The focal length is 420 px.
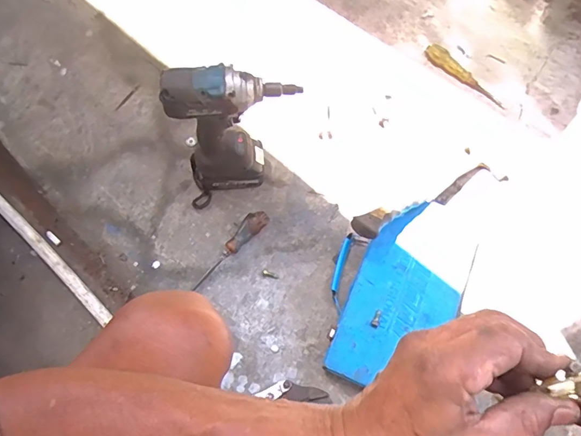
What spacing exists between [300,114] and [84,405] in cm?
59.8

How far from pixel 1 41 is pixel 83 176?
12.34 inches

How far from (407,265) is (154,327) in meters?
0.42

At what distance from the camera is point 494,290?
0.67m

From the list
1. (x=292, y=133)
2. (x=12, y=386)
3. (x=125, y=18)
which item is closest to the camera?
(x=12, y=386)

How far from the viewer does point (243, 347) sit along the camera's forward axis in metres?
0.63

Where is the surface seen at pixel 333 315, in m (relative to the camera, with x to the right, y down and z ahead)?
(0.065, 0.150, 0.652)

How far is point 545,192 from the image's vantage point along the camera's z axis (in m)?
0.75

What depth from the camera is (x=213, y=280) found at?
669 millimetres

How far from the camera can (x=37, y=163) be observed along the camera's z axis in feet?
2.34

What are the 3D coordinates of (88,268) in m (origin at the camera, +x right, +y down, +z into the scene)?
(-0.321, 0.081, 0.664)

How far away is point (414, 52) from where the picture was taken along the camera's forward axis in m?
0.85

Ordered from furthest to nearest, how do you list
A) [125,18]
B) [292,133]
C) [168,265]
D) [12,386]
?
1. [125,18]
2. [292,133]
3. [168,265]
4. [12,386]

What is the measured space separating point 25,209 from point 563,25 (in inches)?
42.87

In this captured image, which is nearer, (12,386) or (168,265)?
(12,386)

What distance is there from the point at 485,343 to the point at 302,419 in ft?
0.38

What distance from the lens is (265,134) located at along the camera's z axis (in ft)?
2.42

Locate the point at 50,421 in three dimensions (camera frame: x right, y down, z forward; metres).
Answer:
(-0.144, 0.123, 0.252)

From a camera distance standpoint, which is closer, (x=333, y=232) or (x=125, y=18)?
(x=333, y=232)

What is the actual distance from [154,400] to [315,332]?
1.334 ft

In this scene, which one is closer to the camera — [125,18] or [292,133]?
[292,133]

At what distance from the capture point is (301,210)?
2.375 ft

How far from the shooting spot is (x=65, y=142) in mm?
731
